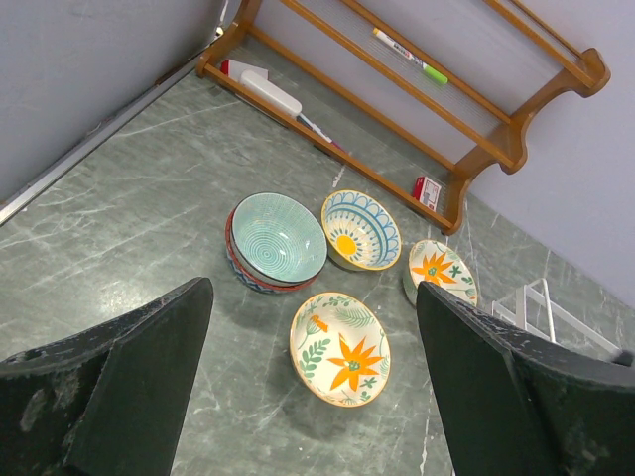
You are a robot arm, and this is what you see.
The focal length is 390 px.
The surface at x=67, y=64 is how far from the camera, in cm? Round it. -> 37 cm
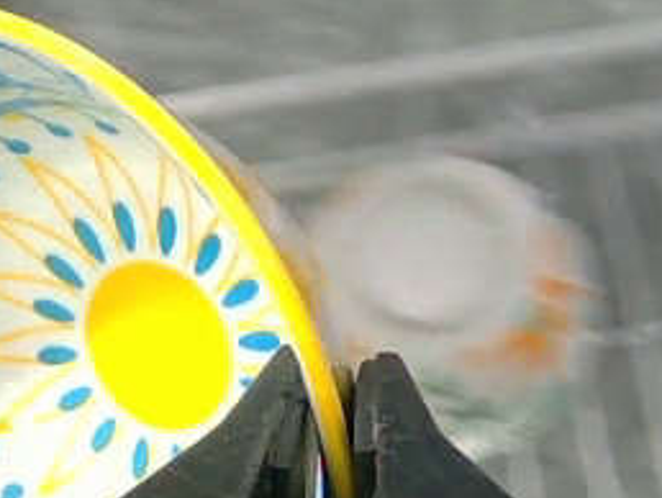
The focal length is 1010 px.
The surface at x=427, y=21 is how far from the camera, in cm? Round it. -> 49 cm
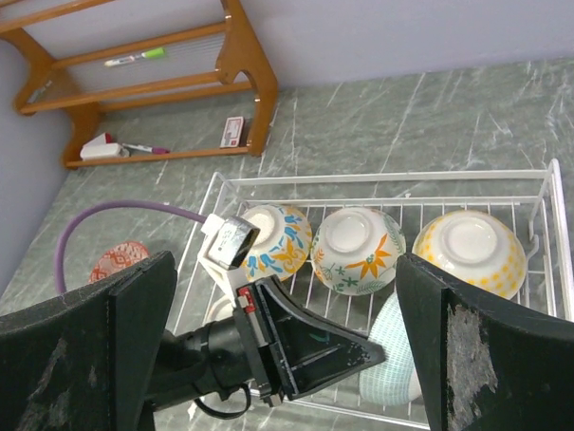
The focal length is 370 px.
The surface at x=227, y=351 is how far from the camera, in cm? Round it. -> 31 cm
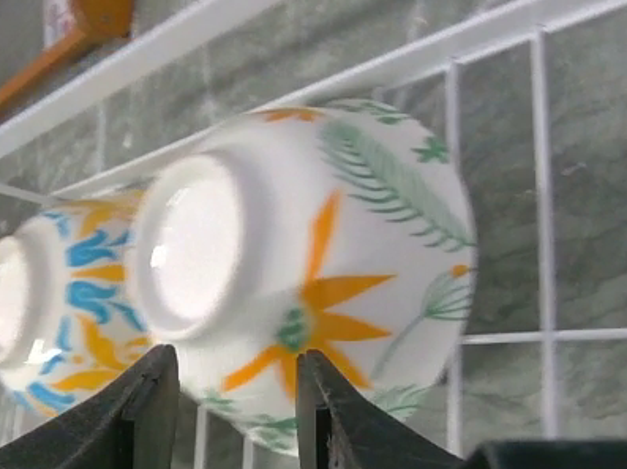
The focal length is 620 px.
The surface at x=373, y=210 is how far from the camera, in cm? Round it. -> 17 cm
